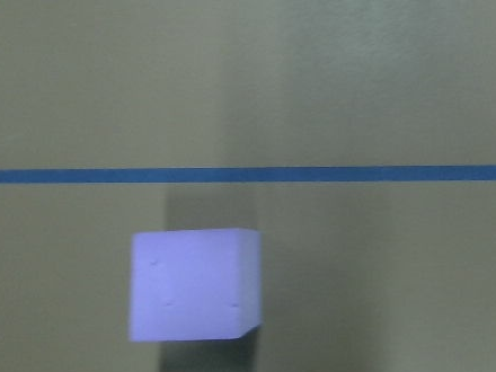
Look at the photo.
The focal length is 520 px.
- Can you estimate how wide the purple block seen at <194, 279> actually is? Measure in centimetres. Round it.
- I'd estimate 8 cm.
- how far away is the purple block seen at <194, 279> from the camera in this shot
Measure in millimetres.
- It's roughly 306 mm from the lens.
